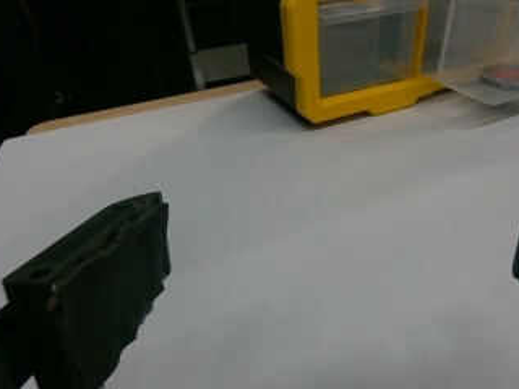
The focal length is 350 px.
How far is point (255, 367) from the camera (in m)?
0.151
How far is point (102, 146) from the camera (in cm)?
33.1
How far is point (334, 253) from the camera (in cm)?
20.4
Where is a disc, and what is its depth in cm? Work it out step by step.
Position in the image: (513, 76)
Edge pixels: (513, 90), (516, 64)
Apparent size = √((516 − 513)² + (90 − 64)²) = 26 px
Physical size ≈ 2.2 cm
Distance = focal length × physical size ÷ apparent size = 350 × 2.2 ÷ 26 = 29.6 cm
